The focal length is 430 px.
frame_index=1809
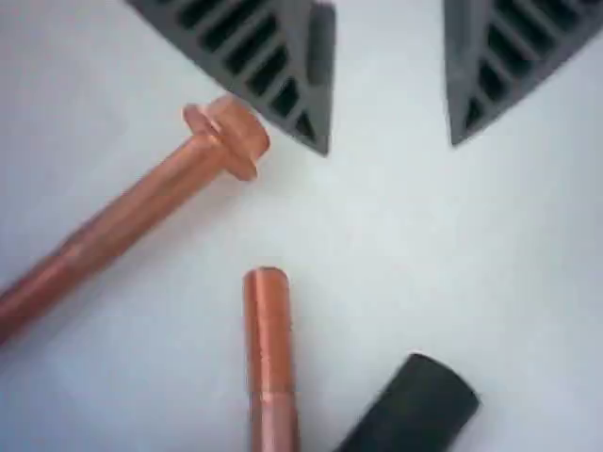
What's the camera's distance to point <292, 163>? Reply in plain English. In this image, the depth of point <292, 163> is roughly 19.1 centimetres.
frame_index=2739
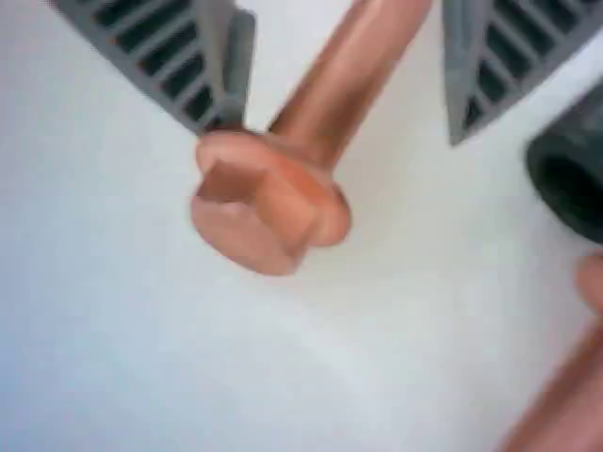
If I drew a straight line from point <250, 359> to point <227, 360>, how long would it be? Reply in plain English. Point <250, 359> and point <227, 360> are 0.8 centimetres apart.
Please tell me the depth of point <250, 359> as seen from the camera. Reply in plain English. From the lens, point <250, 359> is about 14.6 centimetres away.
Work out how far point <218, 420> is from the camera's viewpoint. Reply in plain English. Along the camera's viewing axis, point <218, 420> is 16.2 centimetres out.
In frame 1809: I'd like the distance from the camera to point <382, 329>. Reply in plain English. The distance between the lens and point <382, 329> is 22.2 centimetres.
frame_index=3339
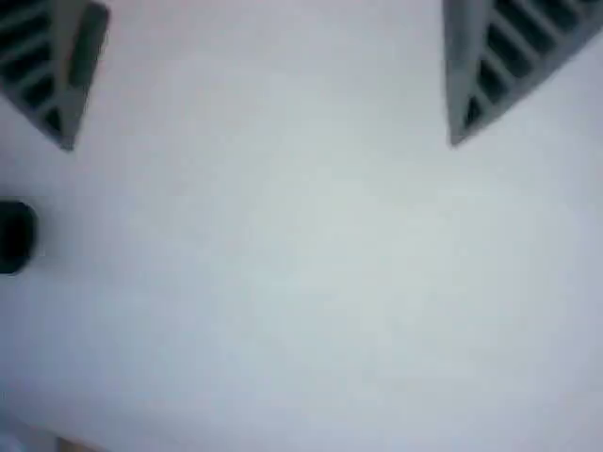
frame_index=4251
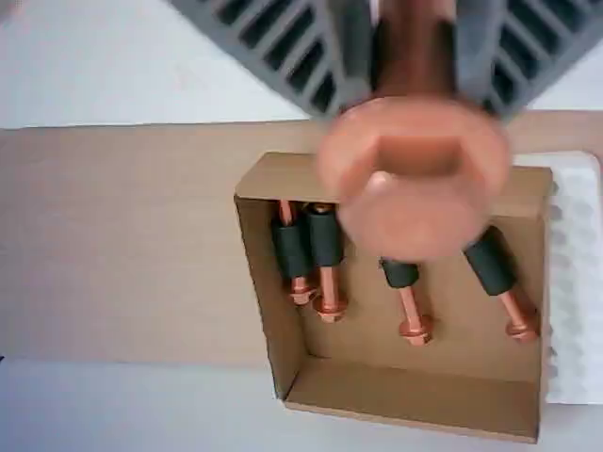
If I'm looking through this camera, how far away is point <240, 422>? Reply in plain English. Seen from the camera, point <240, 422> lies at a depth of 41.4 centimetres.
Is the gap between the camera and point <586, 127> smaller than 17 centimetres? No.
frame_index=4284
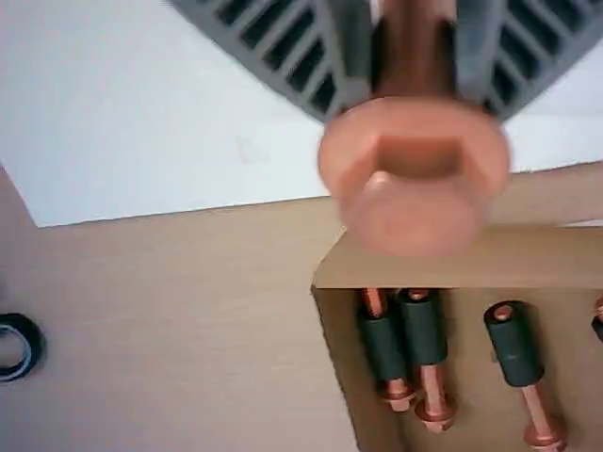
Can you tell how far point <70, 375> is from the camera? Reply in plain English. From the viewpoint of this photo, point <70, 375> is 26.0 centimetres away.
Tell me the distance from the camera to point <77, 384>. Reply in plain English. The distance from the camera to point <77, 384> is 25.9 centimetres.
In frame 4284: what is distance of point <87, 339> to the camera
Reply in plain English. Seen from the camera, point <87, 339> lies at a depth of 27.0 centimetres.
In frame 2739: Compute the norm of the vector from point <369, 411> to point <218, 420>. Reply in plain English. The segment joining point <369, 411> and point <218, 420> has a length of 5.7 centimetres.
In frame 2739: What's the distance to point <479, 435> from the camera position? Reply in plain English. The distance between the lens and point <479, 435> is 16.6 centimetres.
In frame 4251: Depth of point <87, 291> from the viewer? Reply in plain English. From the lens, point <87, 291> is about 44.7 centimetres away.
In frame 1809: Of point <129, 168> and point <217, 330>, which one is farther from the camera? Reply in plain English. Looking at point <217, 330> and point <129, 168>, the one further back is point <217, 330>.
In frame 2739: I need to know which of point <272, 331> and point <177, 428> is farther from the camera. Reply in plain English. Of point <272, 331> and point <177, 428>, the one with the larger depth is point <177, 428>.
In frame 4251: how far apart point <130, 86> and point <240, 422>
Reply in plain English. The distance of point <130, 86> from point <240, 422> is about 35.6 centimetres.
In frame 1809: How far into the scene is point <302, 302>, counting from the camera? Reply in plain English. The camera is separated from point <302, 302> by 21.8 centimetres.
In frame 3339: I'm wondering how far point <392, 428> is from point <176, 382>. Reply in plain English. Measured point to point, point <176, 382> and point <392, 428> are 8.7 centimetres apart.
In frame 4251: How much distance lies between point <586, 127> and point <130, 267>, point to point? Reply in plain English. The Euclidean distance from point <586, 127> to point <130, 267> measures 42.0 centimetres.
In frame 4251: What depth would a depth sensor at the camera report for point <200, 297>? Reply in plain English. Point <200, 297> has a depth from the camera of 42.4 centimetres.
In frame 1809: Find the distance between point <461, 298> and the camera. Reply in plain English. The camera's distance to point <461, 298> comes out to 21.3 centimetres.
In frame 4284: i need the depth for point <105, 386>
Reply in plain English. The photo places point <105, 386> at a depth of 26.4 centimetres.
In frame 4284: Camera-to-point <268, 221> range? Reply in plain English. Looking through the camera, point <268, 221> is about 25.5 centimetres away.
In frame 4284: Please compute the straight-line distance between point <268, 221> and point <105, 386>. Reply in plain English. Between point <268, 221> and point <105, 386>, the distance is 14.2 centimetres.
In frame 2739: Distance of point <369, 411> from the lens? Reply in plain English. Point <369, 411> appears at a camera distance of 15.9 centimetres.
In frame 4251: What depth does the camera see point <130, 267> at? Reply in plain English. Measured from the camera, point <130, 267> is 43.7 centimetres away.
